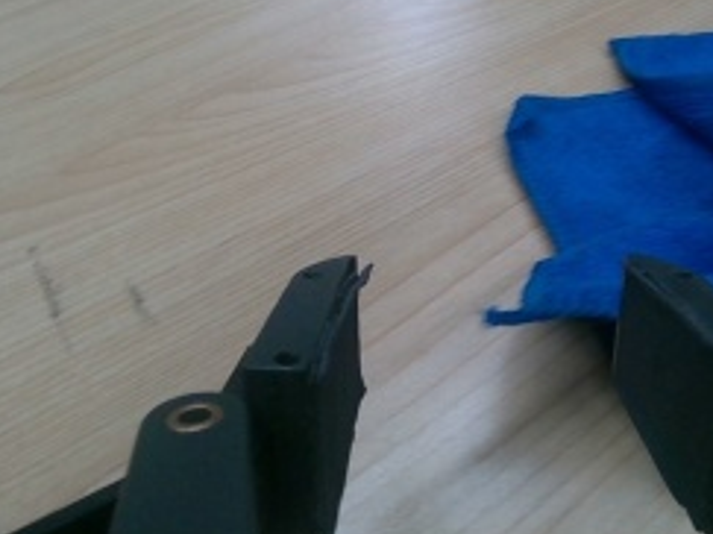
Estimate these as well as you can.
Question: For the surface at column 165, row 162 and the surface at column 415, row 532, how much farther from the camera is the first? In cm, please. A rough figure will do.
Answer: 8cm.

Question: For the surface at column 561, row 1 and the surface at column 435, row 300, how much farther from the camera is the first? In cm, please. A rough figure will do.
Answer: 7cm.

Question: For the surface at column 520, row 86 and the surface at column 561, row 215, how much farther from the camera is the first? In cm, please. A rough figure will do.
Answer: 4cm.

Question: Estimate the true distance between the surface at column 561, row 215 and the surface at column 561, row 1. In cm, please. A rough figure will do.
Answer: 11cm.

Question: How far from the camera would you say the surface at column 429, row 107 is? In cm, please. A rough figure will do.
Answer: 22cm.

